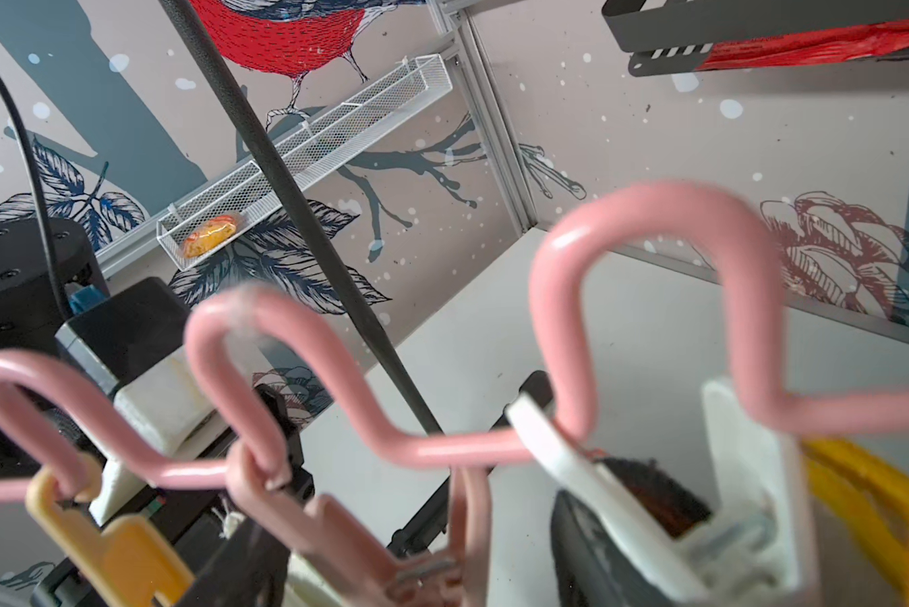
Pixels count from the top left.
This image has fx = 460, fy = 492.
I need to move sideways to line up with the white clothespin, and the move is 5.6 centimeters to the right.
Measured from the camera, the white clothespin is 7.2 centimeters away.
